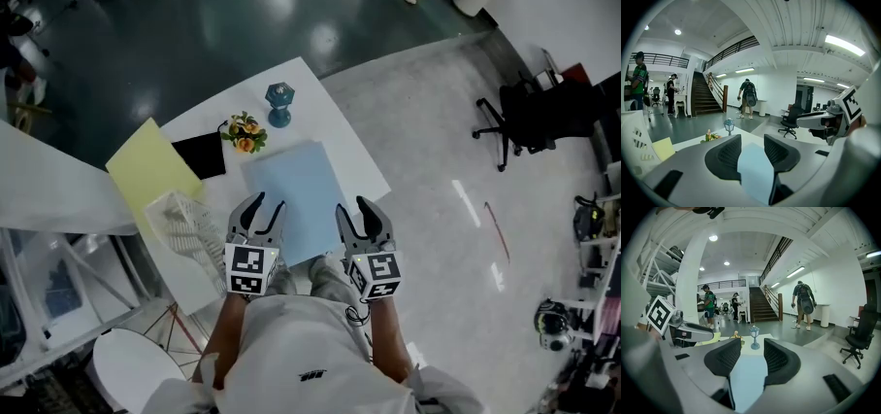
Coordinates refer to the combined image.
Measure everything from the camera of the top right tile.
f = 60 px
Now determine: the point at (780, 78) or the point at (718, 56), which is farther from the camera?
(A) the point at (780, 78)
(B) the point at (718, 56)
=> B
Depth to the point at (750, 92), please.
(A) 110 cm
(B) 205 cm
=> B
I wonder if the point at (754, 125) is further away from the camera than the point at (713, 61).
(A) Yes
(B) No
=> B
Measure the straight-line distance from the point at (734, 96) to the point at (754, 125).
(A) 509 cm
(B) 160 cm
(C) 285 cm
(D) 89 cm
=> C
